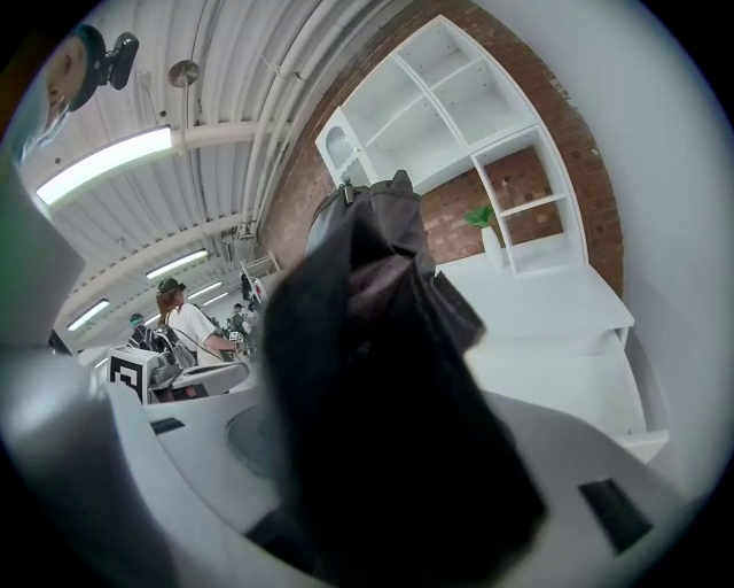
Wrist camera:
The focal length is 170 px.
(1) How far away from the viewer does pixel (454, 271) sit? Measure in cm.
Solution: 97.5 cm.
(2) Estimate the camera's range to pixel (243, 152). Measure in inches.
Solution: 59.5 in.
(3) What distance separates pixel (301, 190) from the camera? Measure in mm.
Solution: 1761 mm.
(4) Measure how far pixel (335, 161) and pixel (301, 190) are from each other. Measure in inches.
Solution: 43.7 in.
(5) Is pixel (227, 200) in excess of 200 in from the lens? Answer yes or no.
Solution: No.
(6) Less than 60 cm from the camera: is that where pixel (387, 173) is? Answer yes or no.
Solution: No.
